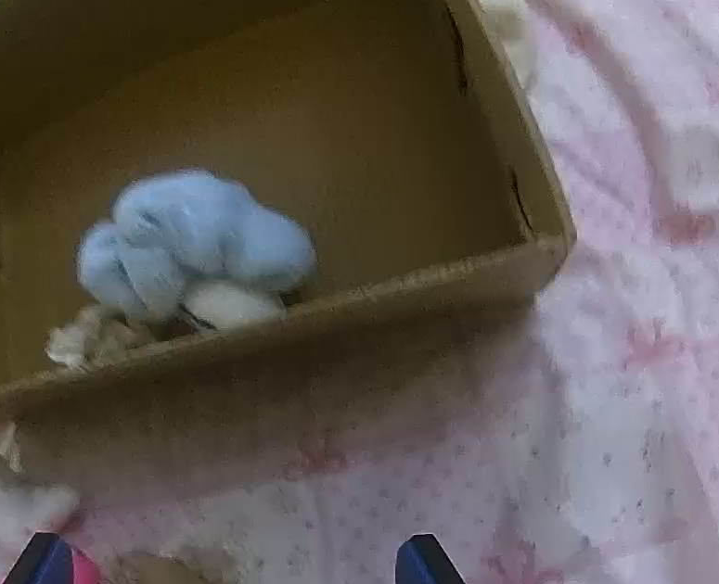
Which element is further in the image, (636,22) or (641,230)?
(636,22)

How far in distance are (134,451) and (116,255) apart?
0.299 feet

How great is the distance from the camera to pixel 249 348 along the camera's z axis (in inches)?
7.36

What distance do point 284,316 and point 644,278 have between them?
0.15 meters

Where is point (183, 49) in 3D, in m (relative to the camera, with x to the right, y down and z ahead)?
(-0.088, -0.137, 0.284)

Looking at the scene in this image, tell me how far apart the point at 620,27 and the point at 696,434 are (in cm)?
23.9

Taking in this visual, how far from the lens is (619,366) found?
184 mm

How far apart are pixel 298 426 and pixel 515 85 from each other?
0.485 feet

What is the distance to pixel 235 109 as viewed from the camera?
0.27 meters

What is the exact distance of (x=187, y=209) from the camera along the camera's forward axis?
19.8cm

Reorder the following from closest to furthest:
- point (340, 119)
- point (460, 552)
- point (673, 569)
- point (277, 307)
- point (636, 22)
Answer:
point (673, 569), point (460, 552), point (277, 307), point (340, 119), point (636, 22)

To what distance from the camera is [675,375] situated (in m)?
0.17

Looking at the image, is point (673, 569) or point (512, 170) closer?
point (673, 569)

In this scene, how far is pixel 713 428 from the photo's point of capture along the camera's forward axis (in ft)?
0.52

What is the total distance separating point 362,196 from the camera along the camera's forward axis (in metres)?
0.25

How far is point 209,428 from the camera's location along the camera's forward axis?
229mm

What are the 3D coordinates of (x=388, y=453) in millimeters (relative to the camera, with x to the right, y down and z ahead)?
(11, 57, 200)

